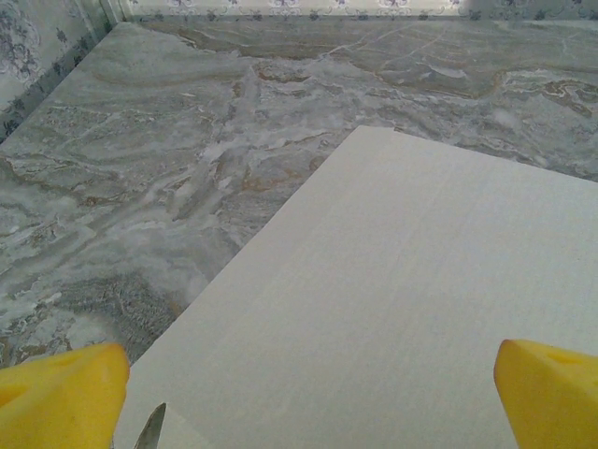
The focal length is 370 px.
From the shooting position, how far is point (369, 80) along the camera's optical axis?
0.985ft

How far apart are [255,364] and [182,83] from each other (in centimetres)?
25.1

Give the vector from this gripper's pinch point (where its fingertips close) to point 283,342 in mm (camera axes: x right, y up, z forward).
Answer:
(-10, -18, 72)

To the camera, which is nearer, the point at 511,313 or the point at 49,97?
the point at 511,313

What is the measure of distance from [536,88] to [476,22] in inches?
4.84

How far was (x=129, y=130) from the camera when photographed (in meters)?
0.273

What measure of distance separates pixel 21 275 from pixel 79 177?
0.249 ft

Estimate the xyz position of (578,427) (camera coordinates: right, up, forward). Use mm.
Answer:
(50, -37, 66)

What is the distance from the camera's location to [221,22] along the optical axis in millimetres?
388

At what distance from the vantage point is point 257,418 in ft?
0.477

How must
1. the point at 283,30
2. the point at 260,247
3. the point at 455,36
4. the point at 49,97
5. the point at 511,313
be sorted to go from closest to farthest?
the point at 511,313, the point at 260,247, the point at 49,97, the point at 455,36, the point at 283,30

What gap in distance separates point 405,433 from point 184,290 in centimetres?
11.8

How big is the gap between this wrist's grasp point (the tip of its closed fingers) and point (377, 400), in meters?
0.071

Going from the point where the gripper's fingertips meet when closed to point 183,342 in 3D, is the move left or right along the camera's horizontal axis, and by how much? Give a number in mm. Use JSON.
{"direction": "left", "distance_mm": 56}

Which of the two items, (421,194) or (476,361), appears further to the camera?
(421,194)

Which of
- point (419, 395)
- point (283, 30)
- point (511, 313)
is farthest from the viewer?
point (283, 30)

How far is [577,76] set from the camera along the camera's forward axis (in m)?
0.291

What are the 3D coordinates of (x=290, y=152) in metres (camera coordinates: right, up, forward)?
(-0.009, 0.049, 0.247)

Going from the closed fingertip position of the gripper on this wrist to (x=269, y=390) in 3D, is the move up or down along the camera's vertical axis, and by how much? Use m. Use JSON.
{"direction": "down", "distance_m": 0.034}

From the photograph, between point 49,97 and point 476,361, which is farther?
point 49,97

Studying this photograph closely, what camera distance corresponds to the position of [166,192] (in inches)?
9.04

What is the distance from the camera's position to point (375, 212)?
0.692ft

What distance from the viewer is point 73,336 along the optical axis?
0.171m

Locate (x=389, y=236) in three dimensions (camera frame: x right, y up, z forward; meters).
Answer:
(0.047, -0.006, 0.200)

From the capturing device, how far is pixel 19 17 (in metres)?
0.318

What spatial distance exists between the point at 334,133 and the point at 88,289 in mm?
179

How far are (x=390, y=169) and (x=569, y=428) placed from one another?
180mm
